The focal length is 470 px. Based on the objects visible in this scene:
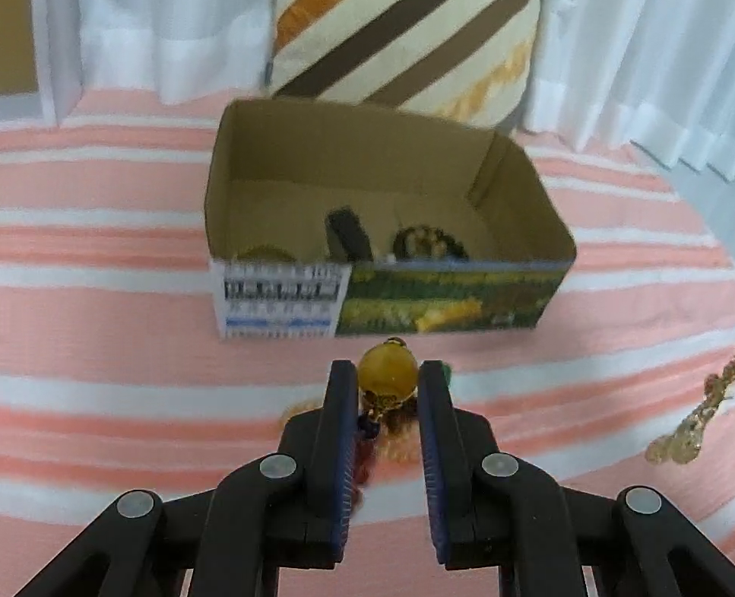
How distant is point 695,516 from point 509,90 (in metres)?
0.59

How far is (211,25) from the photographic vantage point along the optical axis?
1.622 ft

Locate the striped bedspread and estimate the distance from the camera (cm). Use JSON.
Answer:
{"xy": [8, 331], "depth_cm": 28.4}

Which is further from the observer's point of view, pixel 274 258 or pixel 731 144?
pixel 731 144

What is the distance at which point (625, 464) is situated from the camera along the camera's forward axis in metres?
0.32

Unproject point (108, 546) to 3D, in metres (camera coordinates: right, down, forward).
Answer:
(-0.039, 0.039, 0.056)

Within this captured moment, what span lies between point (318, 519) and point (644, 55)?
873mm

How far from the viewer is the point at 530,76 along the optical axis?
64.2 cm

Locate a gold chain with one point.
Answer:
(702, 407)

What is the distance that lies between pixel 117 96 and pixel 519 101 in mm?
591

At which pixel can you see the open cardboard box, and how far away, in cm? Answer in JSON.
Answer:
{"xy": [388, 237], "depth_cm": 44.6}

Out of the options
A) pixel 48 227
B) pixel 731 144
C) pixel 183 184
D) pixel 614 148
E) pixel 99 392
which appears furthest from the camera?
pixel 731 144

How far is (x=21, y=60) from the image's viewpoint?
0.45 m

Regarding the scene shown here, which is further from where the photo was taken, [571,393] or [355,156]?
[355,156]

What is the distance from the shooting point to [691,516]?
0.951 feet

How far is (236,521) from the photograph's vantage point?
65mm

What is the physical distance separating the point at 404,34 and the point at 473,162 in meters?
0.20

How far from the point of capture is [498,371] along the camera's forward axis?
1.201 ft

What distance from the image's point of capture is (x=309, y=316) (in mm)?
330

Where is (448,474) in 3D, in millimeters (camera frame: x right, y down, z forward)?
(14, 31, 77)
